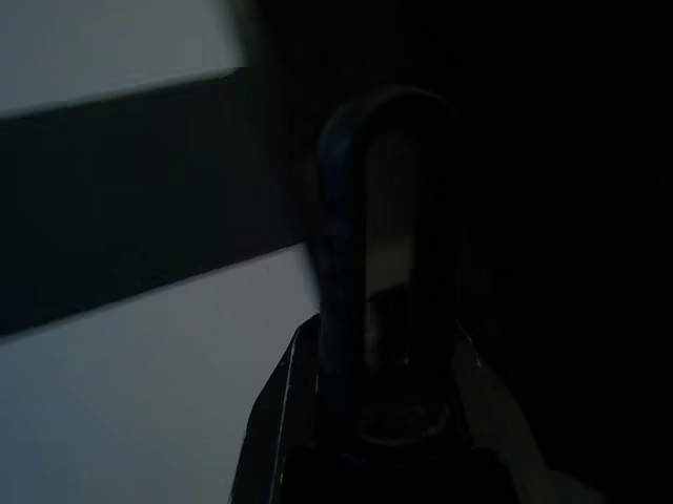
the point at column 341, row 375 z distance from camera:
67 mm
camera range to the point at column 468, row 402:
70 mm
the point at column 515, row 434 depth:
68 mm
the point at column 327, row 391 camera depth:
69 mm
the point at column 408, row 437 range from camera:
67 mm
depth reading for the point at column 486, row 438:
66 mm
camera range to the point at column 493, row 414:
70 mm
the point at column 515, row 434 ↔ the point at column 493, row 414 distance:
4 mm
